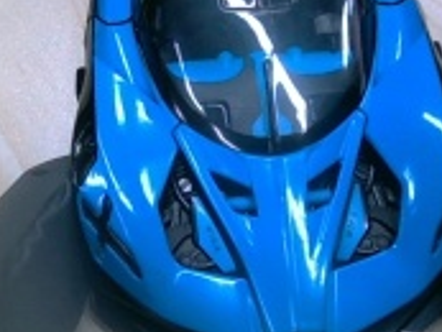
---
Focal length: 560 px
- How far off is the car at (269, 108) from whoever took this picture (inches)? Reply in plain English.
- The distance from the camera to the car at (269, 108) comes out to 3.0 inches.
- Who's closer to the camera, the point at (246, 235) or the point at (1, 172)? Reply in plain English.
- Of the point at (1, 172) and the point at (246, 235), the one nearer the lens is the point at (246, 235).
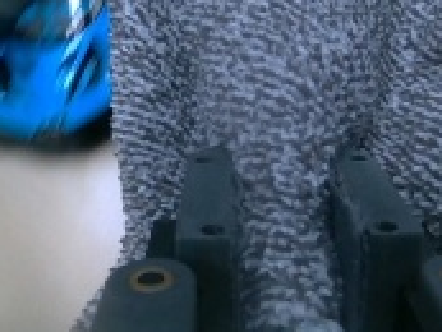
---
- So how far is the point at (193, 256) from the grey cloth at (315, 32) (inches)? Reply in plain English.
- The estimated distance from the grey cloth at (315, 32) to the point at (193, 256) is 1.9 inches.
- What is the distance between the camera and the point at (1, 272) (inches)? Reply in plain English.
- In this image, the depth of the point at (1, 272) is roughly 6.8 inches.
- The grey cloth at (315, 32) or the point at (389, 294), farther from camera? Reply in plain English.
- Of the grey cloth at (315, 32) and the point at (389, 294), the more remote from the camera is the grey cloth at (315, 32).
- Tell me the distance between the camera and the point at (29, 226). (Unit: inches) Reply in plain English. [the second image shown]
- Along the camera's viewing axis, the point at (29, 226) is 7.1 inches out.
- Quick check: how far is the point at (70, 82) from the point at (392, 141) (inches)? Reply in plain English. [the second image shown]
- As the crow flies, the point at (70, 82) to the point at (392, 141) is 5.0 inches.
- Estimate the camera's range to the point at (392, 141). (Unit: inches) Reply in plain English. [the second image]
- The z-distance from the camera to the point at (392, 141) is 3.5 inches.
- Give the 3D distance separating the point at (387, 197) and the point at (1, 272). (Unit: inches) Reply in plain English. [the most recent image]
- The direct distance between the point at (387, 197) and the point at (1, 272) works out to 5.4 inches.
